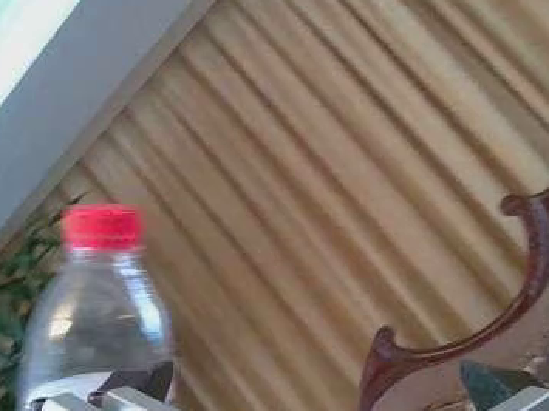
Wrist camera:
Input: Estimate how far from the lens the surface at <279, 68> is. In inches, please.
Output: 100.4 inches
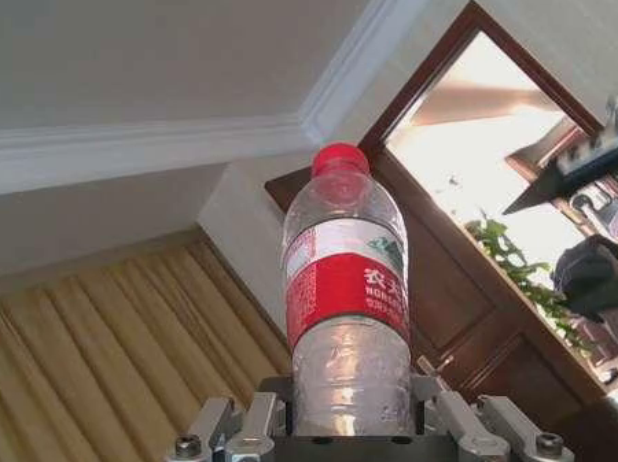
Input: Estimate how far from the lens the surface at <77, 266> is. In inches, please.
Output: 105.6 inches
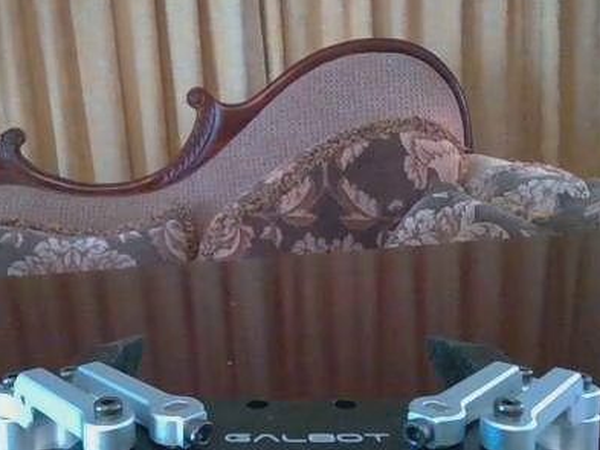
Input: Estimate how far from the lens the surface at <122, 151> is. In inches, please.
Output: 88.9 inches
